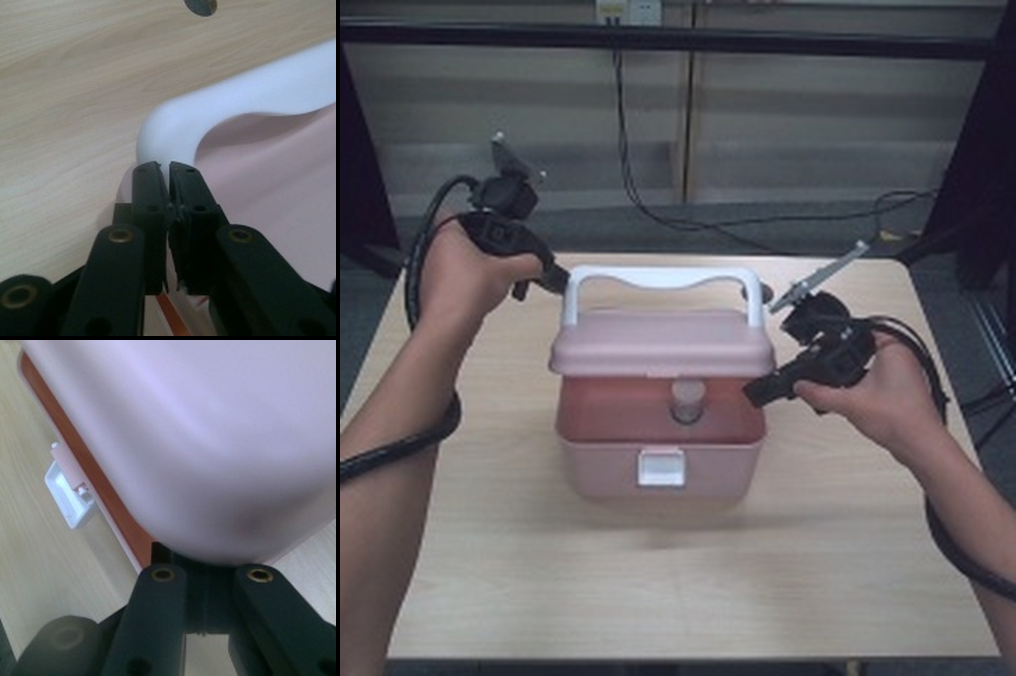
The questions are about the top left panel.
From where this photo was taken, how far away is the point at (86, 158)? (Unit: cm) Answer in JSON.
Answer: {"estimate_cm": 31.0}
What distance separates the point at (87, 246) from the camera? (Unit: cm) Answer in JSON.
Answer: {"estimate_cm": 29.2}
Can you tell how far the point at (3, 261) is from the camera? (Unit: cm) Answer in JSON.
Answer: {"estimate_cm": 26.3}
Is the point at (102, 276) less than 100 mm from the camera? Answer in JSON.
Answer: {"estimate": true}
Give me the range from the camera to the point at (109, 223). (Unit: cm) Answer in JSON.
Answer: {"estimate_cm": 30.4}
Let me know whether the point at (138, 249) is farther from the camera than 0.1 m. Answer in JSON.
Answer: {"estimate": false}
